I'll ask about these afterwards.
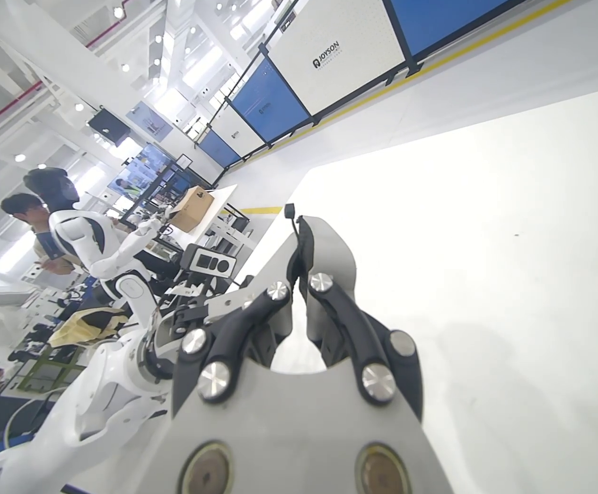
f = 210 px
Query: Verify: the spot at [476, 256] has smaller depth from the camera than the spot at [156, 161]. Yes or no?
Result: yes
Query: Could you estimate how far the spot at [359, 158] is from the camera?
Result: 0.52 meters
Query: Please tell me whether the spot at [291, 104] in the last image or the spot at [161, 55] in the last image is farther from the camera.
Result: the spot at [161, 55] in the last image
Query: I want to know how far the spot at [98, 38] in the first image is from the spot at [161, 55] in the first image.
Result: 1.19 meters
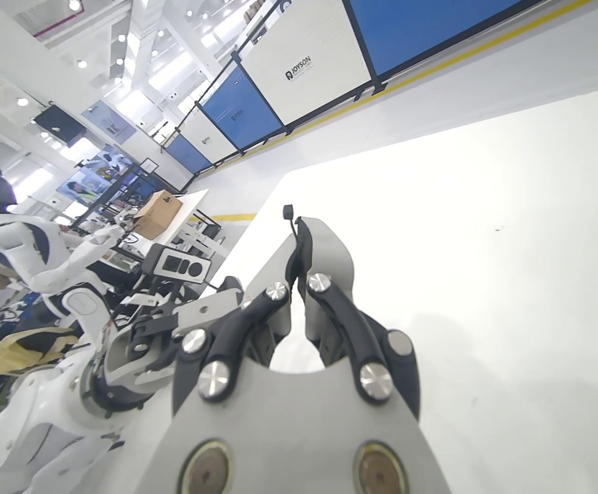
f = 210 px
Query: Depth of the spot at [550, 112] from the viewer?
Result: 0.29 meters
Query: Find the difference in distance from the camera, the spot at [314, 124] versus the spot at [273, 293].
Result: 2.61 meters
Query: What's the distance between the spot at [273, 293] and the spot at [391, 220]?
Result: 0.30 meters
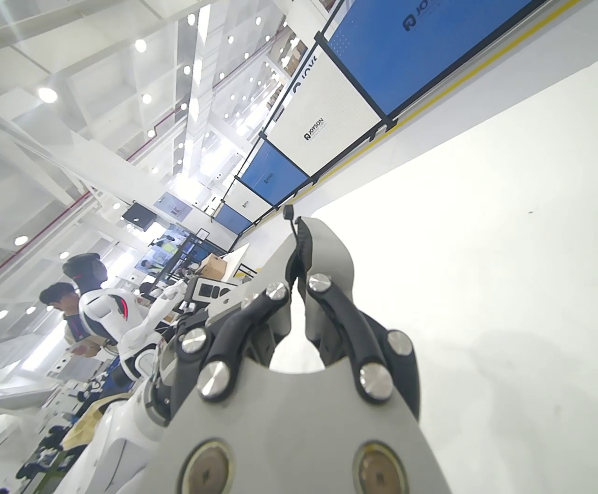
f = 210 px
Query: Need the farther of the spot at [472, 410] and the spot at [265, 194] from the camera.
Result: the spot at [265, 194]
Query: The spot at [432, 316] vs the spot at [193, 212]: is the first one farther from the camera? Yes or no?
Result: no
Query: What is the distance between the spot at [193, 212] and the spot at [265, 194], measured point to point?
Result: 1.61 meters
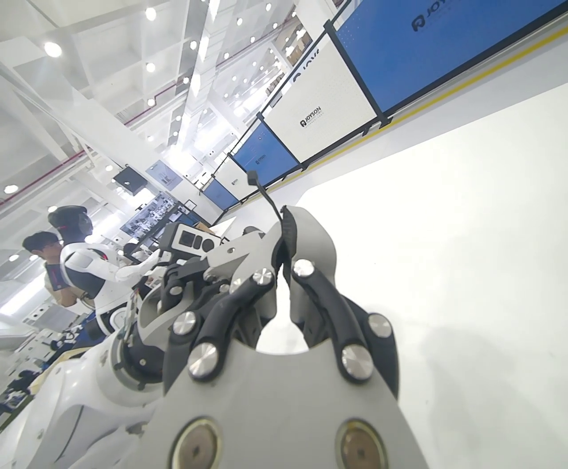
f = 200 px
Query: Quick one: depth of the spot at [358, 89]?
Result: 2.19 meters
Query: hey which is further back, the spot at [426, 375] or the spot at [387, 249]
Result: the spot at [387, 249]
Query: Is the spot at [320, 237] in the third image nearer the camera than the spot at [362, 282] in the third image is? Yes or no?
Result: yes
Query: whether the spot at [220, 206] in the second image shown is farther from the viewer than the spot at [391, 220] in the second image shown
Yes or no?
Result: yes
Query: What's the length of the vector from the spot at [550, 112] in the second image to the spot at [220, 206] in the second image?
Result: 3.22 meters
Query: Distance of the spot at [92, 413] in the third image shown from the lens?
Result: 1.42 meters
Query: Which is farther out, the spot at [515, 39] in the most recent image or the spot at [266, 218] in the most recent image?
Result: the spot at [266, 218] in the most recent image
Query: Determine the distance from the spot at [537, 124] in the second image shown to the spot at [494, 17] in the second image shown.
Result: 2.19 meters
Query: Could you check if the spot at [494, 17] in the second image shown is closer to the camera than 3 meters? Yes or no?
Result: yes
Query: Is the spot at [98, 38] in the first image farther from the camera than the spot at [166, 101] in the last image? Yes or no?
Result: no
